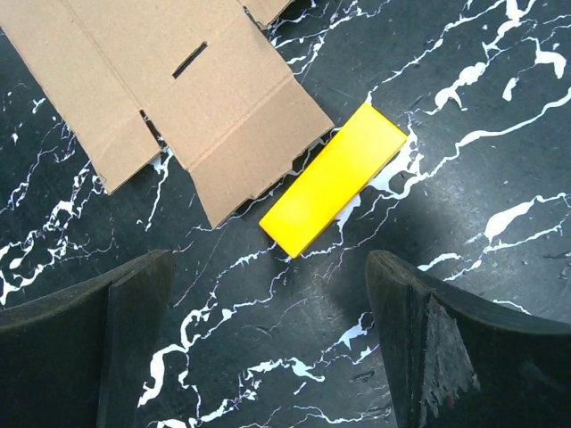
1. Pixel (262, 197) or pixel (553, 362), farther from camera? Answer in a sentence.
In this photo, of pixel (262, 197) and pixel (553, 362), the more distant one is pixel (262, 197).
2. Pixel (189, 251) or pixel (470, 159), farther from camera? Answer in a sentence.
In this photo, of pixel (189, 251) and pixel (470, 159), the more distant one is pixel (189, 251).
3. Pixel (131, 53) or pixel (442, 214), farther from camera? Answer in a sentence.
In this photo, of pixel (131, 53) and pixel (442, 214), the more distant one is pixel (131, 53).
4. How much distance separates the camera from pixel (13, 226)? I need it in millimetres. Answer in a sentence.
The scene depth at pixel (13, 226) is 278 mm.
5. what's the real distance pixel (262, 197) to pixel (470, 159)
I need it in millimetres. Answer in a sentence.
The 3D distance between pixel (262, 197) and pixel (470, 159) comes to 115 mm.
